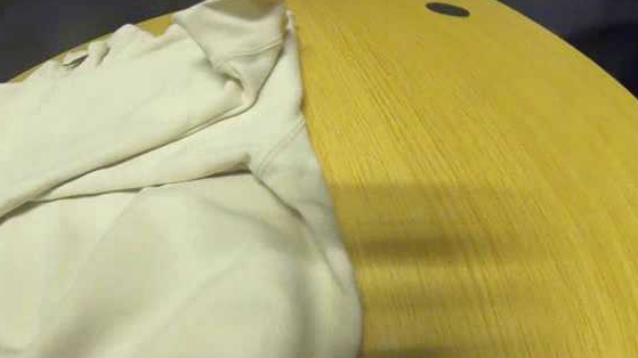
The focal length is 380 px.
Operator: So how far away from us is pixel (6, 242) in this picture? Tell me briefly.
Robot: Looks like 0.180m.
Operator: What depth does the camera see pixel (25, 270) at? Tell me briefly.
Robot: Estimated at 0.164m.
Operator: How far into the scene is pixel (377, 185), counting from the camera? Tell me briefly.
Robot: Approximately 0.201m.
Operator: What's the distance from my viewpoint to pixel (184, 129)? Tell me briefly.
Robot: Estimated at 0.222m.
Operator: Give the depth of pixel (199, 64) relative to the camera. Tell me briefly.
Robot: The depth is 0.297m.
Operator: Tell me: pixel (206, 120) or pixel (62, 115), which is nearer the camera? Tell me briefly.
Robot: Pretty sure it's pixel (206, 120).
